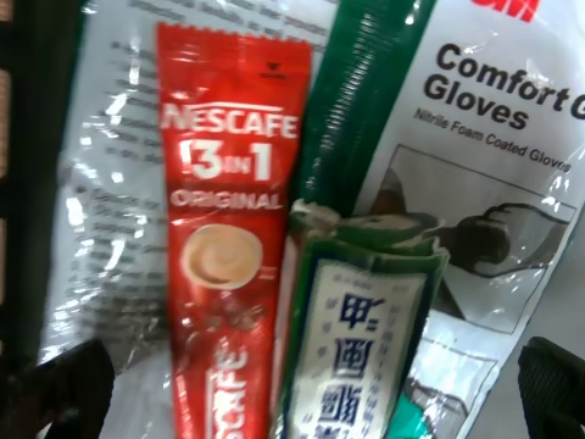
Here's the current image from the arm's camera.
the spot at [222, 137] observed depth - 90mm
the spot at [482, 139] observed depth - 93mm
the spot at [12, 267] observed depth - 107mm
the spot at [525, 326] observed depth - 109mm
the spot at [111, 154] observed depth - 95mm
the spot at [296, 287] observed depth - 81mm
